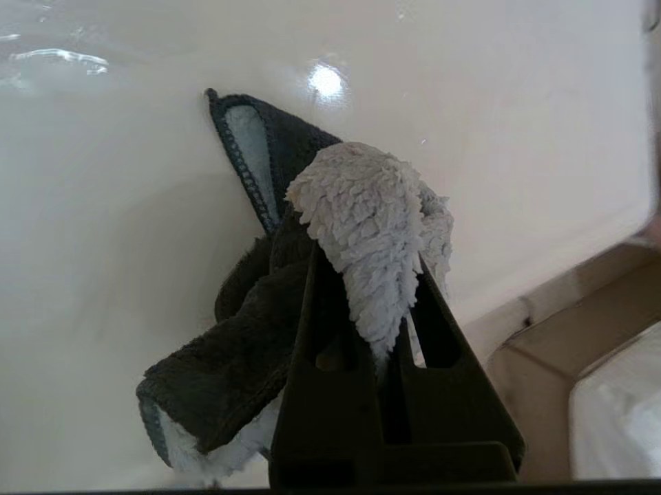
Question: Where along the depth axis is the point at (53, 40), counting from the camera? Report lengths in mm.
Answer: 145

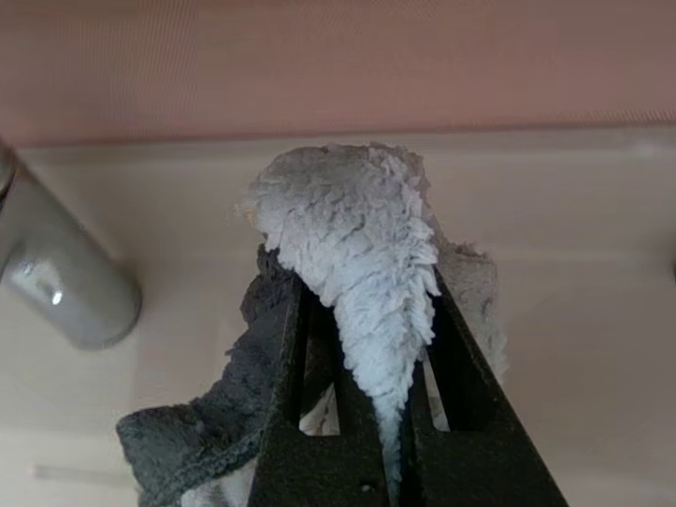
Question: Where along the depth axis is the point at (240, 463), counting from the camera? Report lengths in mm.
Answer: 106

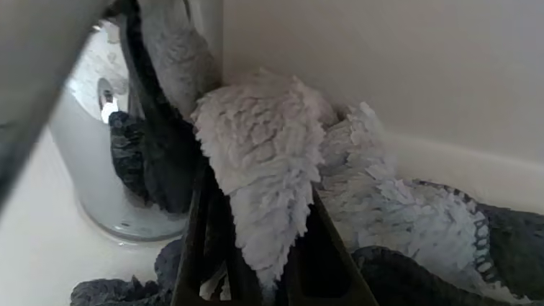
Question: Where along the depth axis is the point at (56, 292), counting from the camera? Report lengths in mm.
Answer: 155

